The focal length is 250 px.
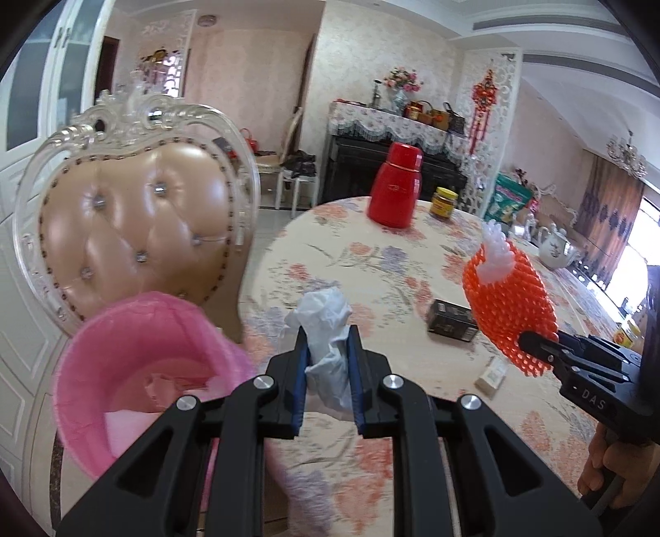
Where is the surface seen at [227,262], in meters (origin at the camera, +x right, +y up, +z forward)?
(-0.229, 0.022, 0.545)

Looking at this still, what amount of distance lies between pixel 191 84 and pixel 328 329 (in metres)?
4.37

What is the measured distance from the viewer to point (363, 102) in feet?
7.44

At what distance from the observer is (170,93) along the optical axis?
203.8 centimetres

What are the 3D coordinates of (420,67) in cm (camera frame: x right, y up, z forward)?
(104.8, 233.4, 207.1)

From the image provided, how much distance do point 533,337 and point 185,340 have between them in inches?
15.41

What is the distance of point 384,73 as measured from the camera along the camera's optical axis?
209.6 centimetres

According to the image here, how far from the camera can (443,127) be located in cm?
225.2

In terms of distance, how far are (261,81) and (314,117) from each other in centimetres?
159.8

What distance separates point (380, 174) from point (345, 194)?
1.87 m

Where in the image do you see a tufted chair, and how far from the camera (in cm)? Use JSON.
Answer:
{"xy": [136, 218], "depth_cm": 34.8}

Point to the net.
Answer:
(509, 301)

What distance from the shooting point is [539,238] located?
79.7cm

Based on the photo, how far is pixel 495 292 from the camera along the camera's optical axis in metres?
0.17

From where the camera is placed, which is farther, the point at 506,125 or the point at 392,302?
the point at 506,125

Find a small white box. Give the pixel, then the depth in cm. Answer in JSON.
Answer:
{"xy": [490, 374], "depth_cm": 29.2}

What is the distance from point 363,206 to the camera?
2.656 feet

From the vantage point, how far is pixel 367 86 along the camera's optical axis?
7.128ft

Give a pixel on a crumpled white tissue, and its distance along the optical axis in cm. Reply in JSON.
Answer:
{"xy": [325, 326], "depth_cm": 11.3}

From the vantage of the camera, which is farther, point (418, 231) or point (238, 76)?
point (238, 76)

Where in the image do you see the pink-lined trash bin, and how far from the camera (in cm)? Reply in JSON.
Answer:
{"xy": [136, 371], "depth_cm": 28.7}
